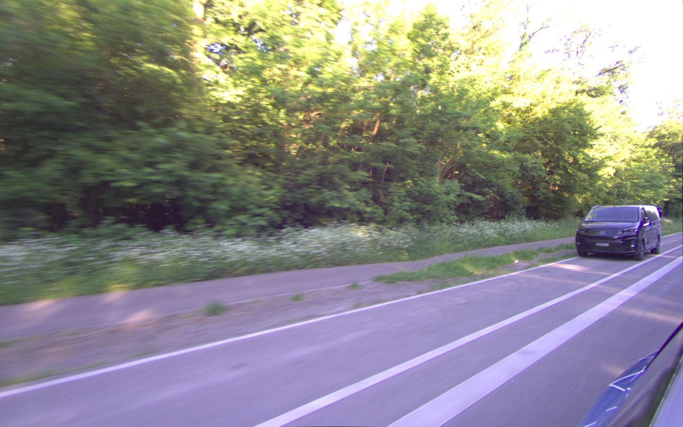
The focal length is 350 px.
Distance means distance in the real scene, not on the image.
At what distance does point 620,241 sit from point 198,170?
13480mm

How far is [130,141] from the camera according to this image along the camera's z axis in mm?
8294

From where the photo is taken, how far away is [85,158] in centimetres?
738

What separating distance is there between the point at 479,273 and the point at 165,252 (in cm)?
798

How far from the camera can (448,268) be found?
32.5ft

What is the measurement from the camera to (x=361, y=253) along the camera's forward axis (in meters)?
11.4

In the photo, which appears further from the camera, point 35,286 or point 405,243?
point 405,243

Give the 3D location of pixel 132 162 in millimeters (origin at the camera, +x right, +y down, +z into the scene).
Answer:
(-4673, -1022, 8066)

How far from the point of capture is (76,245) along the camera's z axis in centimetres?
783

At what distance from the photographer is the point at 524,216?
79.8 feet

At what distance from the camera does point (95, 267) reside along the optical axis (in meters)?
7.30

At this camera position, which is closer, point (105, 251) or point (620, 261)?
point (105, 251)

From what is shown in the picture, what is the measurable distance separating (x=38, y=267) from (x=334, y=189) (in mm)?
8132

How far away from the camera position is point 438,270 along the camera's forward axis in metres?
9.64

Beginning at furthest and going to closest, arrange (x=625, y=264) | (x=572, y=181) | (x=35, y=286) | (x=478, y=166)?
(x=572, y=181) > (x=478, y=166) > (x=625, y=264) > (x=35, y=286)

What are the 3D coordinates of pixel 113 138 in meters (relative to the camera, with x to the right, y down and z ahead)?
(-5.31, -1.63, 8.40)

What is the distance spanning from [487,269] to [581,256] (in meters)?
4.96

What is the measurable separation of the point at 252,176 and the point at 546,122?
22123 millimetres

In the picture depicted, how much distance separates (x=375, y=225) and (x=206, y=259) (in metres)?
8.19

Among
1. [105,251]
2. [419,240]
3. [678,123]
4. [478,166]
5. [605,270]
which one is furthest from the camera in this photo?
[678,123]

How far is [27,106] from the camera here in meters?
6.61

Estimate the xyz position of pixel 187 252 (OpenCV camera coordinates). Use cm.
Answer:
(-344, 95, 814)

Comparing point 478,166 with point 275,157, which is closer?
point 275,157
